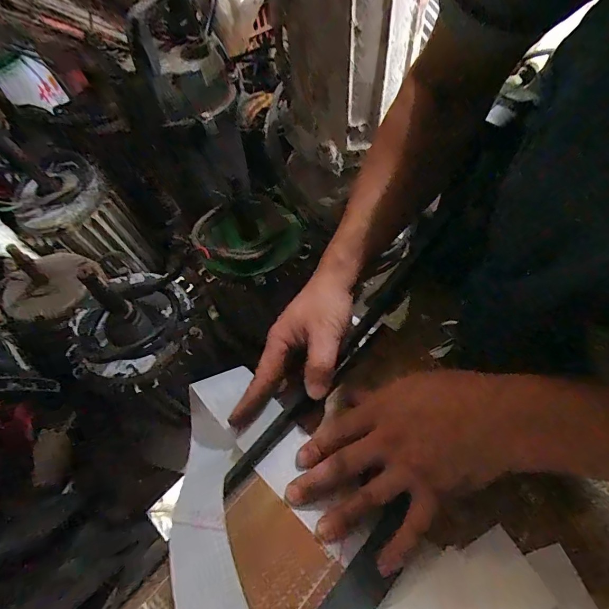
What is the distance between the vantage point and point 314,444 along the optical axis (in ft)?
1.02

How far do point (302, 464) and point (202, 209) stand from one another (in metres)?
0.52

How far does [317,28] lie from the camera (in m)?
0.43

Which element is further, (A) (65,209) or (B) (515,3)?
(A) (65,209)

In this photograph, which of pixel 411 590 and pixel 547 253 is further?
pixel 547 253

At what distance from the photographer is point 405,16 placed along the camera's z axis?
1.317ft

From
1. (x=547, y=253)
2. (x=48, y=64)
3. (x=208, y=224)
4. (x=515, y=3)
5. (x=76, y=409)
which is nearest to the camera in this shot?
(x=515, y=3)

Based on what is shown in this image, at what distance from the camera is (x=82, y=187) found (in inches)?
21.34

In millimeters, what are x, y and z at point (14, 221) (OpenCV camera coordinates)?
(-402, -115, 534)

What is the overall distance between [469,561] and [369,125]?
1.510 feet

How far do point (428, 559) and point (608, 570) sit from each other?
12.1 cm

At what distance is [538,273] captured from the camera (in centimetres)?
31.6

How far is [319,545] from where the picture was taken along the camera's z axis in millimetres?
282

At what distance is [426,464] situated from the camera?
25.4cm

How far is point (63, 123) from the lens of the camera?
2.017 feet

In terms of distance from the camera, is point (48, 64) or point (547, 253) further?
point (48, 64)

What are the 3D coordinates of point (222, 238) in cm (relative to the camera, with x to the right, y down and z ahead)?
(-10.5, -8.5, 49.6)

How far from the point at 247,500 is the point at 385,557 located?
110mm

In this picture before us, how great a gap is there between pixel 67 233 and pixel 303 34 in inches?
15.69

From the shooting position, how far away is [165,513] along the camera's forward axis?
1.128 feet

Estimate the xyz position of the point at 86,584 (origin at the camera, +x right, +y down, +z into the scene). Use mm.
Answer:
(-231, 297, 408)

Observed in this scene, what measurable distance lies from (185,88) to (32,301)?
1.039 feet

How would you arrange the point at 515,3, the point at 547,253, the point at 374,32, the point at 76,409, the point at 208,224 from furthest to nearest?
1. the point at 76,409
2. the point at 208,224
3. the point at 374,32
4. the point at 547,253
5. the point at 515,3
